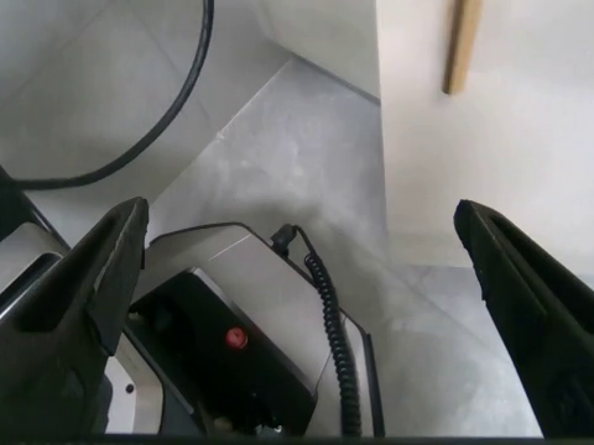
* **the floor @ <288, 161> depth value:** 0.91 m
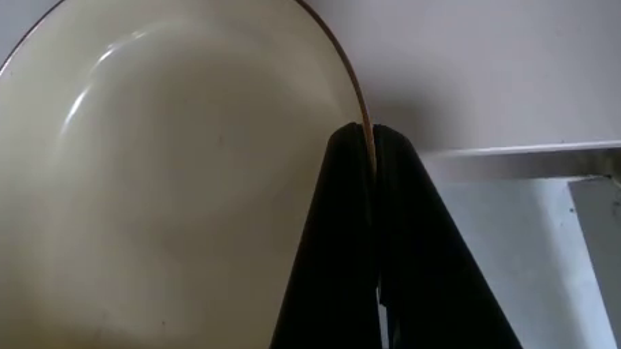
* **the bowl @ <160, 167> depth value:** 0.17 m
